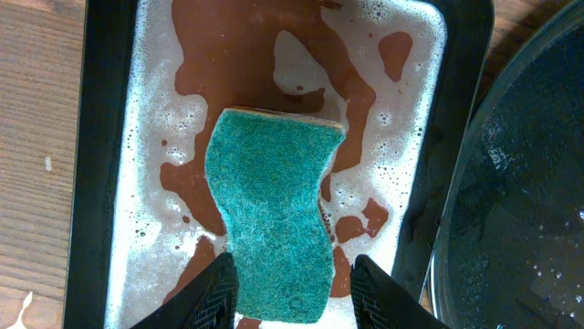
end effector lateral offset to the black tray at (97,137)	11.1 centimetres left.
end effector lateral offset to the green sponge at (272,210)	1.1 centimetres left.
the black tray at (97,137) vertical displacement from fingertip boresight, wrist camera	1.3 centimetres up.
